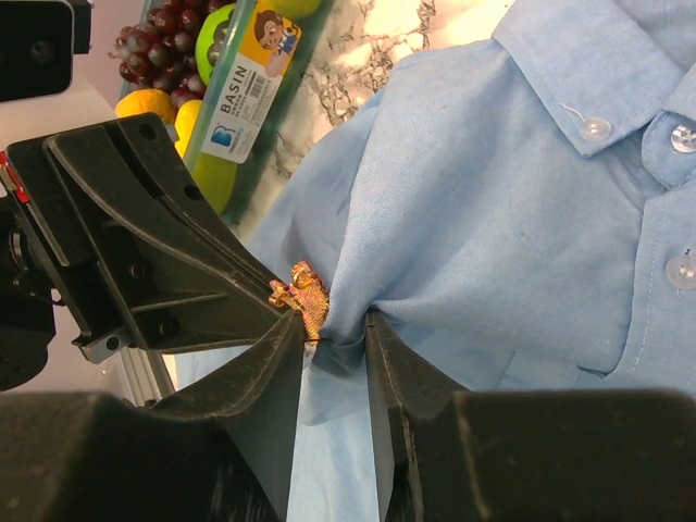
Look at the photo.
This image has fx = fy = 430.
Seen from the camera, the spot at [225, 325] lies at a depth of 18.6 cm.
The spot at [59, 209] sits 16.9 cm from the camera.
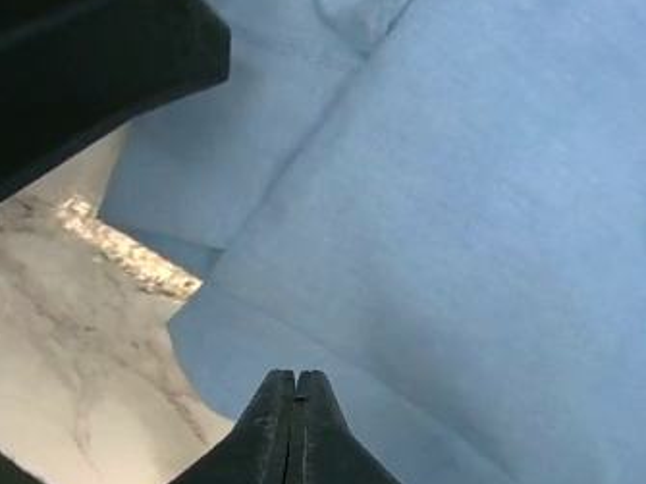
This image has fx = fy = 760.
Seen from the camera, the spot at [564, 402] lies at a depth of 19.5 cm.
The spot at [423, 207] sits 18.6 cm from the camera.
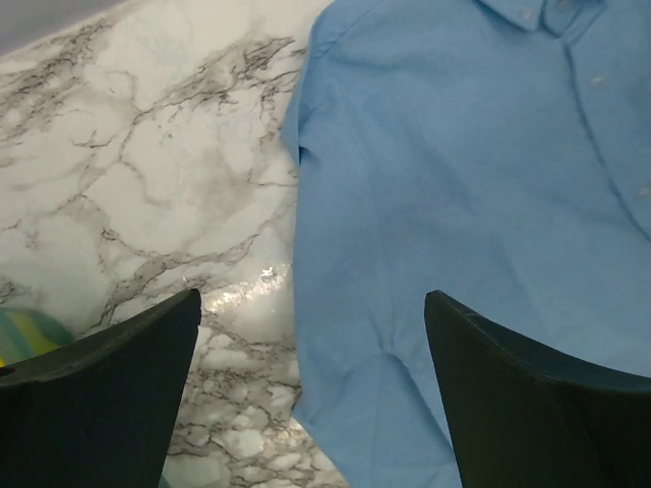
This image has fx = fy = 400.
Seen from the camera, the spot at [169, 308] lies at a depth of 12.2 cm.
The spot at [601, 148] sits 28.5 cm from the camera.
